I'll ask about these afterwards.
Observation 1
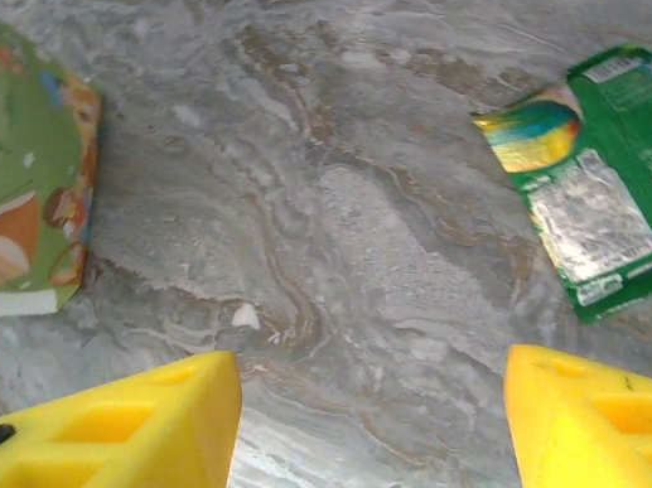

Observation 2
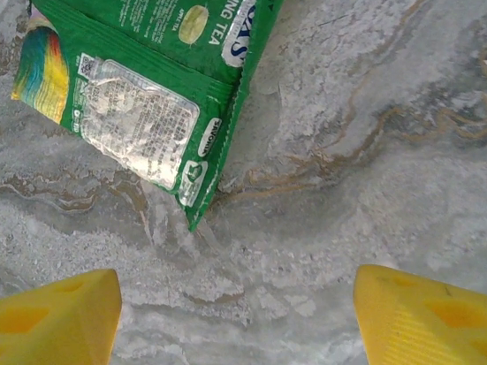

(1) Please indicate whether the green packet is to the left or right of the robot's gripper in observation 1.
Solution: Right.
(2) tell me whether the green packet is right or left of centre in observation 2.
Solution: Left.
